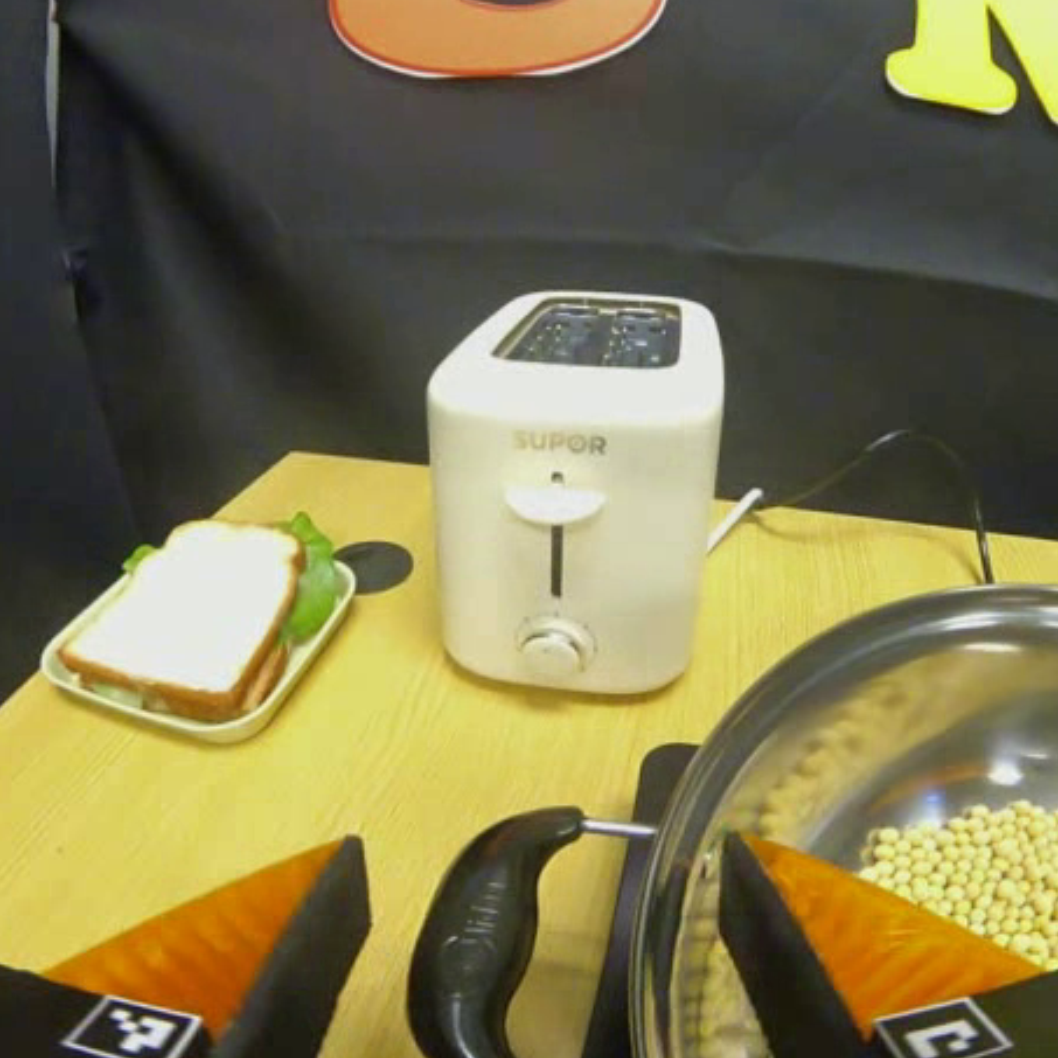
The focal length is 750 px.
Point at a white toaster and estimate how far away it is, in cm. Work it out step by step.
Location: (578, 391)
Opposite edges: (435, 492), (713, 492)
Apparent span = 713 - 435 = 278 px
Physical span: about 11.1 cm
Distance = focal length * physical span / apparent span = 750 * 11.1 / 278 = 29.9 cm
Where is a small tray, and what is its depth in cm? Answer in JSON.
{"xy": [234, 729], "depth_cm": 28.0}
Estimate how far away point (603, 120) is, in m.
0.471
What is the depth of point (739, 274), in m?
0.520
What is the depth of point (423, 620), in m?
0.382
